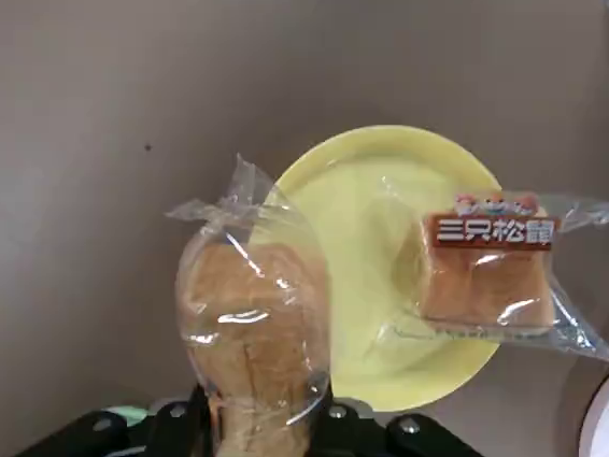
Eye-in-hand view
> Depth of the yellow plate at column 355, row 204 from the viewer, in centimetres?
about 28.1 centimetres
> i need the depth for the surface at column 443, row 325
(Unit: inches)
about 9.5 inches
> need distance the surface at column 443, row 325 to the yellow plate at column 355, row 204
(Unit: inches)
about 3.7 inches
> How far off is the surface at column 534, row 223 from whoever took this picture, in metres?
about 0.219 metres
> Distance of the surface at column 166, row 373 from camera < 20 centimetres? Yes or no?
no
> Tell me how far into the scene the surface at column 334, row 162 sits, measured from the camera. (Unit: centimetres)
about 27.4 centimetres
